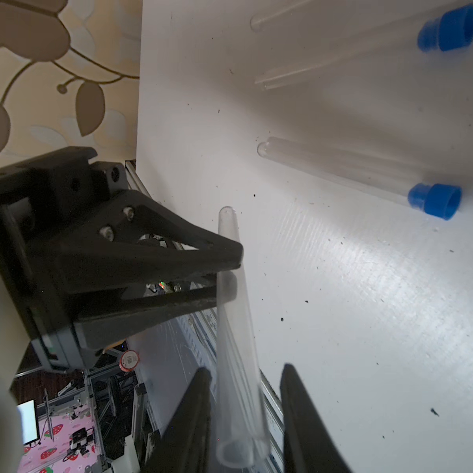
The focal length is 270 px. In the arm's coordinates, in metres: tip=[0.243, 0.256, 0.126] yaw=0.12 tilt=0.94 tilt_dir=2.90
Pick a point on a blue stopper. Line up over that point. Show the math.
Blue stopper: pixel (436, 199)
Spot straight below the gripper: (246, 379)
Gap right in the picture: about 0.019 m
Gap up in the picture: about 0.058 m
Picture right, in the arm's axes = (cos(yaw), sin(yaw)) = (cos(0.12), sin(0.12)) = (0.993, 0.120)
Picture up, in the arm's axes = (-sin(yaw), cos(yaw)) = (-0.120, 0.993)
Move = gap right * picture right + gap up * picture up = 0.019 * (0.993, 0.120) + 0.058 * (-0.120, 0.993) = (0.012, 0.060) m
Goal = tip + move = (0.243, 0.256) + (0.012, 0.060) = (0.255, 0.316) m
Length of the move = sqrt(0.012^2 + 0.060^2) = 0.061 m
Lined up before moving (within 0.02 m)? 0.061 >= 0.02, so no
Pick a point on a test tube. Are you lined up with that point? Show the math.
Test tube: pixel (404, 183)
Spot straight below the gripper: (246, 379)
Gap right in the picture: about 0.001 m
Gap up in the picture: about 0.066 m
Picture right, in the arm's axes = (cos(yaw), sin(yaw)) = (cos(0.12), sin(0.12)) = (0.993, 0.120)
Picture up, in the arm's axes = (-sin(yaw), cos(yaw)) = (-0.120, 0.993)
Move = gap right * picture right + gap up * picture up = 0.001 * (0.993, 0.120) + 0.066 * (-0.120, 0.993) = (-0.007, 0.066) m
Goal = tip + move = (0.243, 0.256) + (-0.007, 0.066) = (0.236, 0.322) m
Length of the move = sqrt((-0.007)^2 + 0.066^2) = 0.066 m
Lined up (within 0.02 m)? 0.066 >= 0.02, so no
